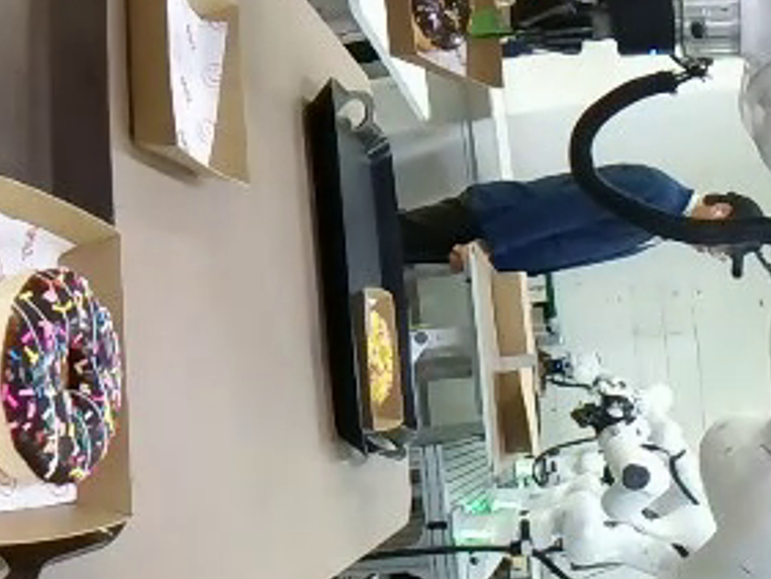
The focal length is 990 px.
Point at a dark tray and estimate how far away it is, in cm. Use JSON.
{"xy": [347, 146], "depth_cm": 105.1}
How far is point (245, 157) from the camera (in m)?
0.724
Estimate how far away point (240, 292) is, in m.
0.762
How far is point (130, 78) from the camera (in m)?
0.580
